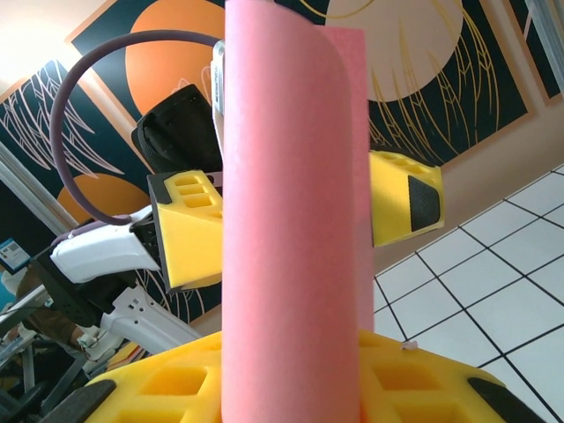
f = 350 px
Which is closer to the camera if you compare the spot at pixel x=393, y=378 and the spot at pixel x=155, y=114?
the spot at pixel x=393, y=378
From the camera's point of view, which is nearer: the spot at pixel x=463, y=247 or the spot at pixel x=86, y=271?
the spot at pixel x=86, y=271
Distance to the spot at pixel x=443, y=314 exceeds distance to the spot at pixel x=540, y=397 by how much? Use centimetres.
17.3 cm
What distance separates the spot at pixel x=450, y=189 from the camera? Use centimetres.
73.4 cm
